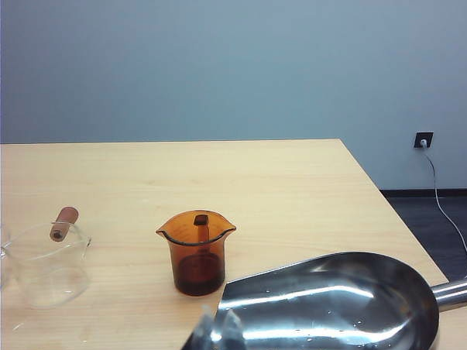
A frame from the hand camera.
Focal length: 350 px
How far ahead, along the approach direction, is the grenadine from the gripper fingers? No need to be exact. 17 cm
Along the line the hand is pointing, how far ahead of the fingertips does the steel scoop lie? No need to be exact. 13 cm
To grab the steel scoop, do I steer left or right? right
